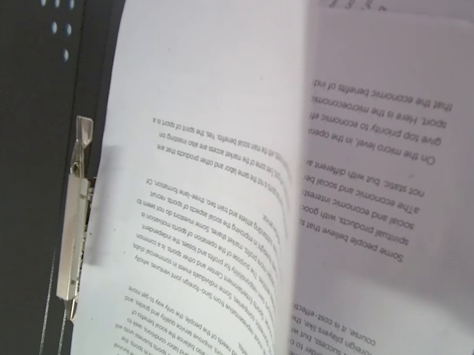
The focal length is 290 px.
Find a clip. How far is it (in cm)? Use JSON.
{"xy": [81, 188], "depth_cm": 15.7}
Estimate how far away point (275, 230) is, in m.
0.141
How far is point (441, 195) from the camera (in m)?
0.114
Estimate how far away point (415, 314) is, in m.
0.120
